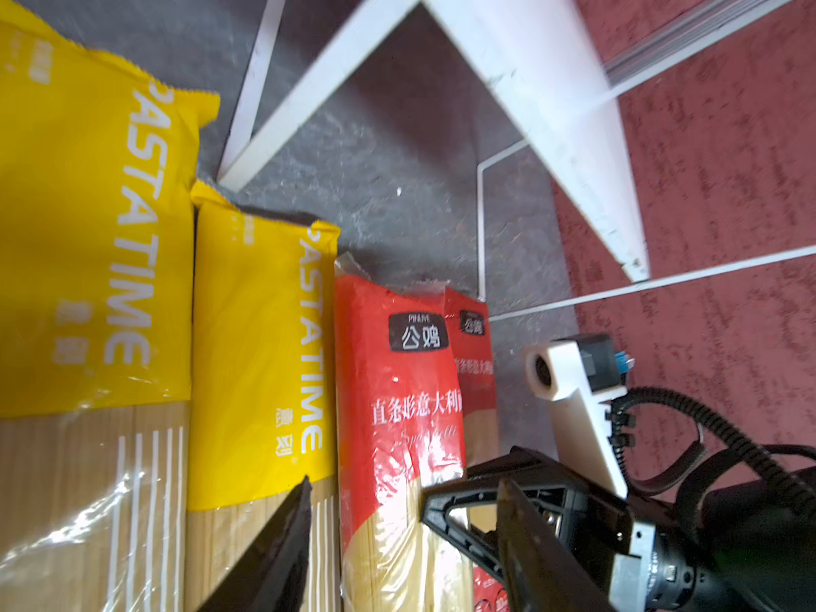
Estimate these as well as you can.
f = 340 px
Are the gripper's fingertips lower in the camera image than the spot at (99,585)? No.
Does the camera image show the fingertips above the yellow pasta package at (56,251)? No.
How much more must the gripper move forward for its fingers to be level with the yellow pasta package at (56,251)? 0.060 meters more.
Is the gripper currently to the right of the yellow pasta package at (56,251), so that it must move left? yes
